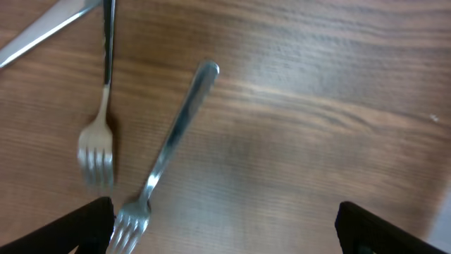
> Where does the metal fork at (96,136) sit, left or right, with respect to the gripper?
Left.
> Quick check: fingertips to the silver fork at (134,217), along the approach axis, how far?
Approx. 6.3 cm.
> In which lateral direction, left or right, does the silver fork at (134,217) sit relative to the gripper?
Left.
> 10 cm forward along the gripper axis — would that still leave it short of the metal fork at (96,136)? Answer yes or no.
No.
